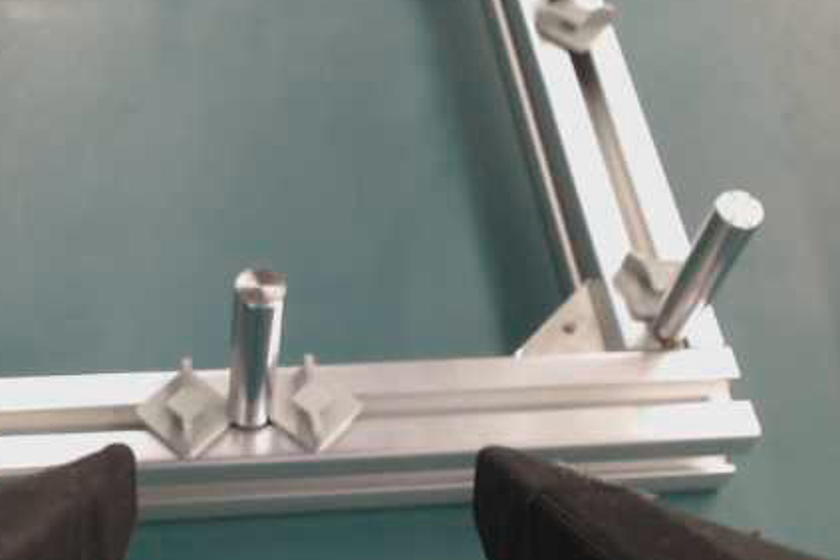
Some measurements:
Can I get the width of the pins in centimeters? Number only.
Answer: 1.1
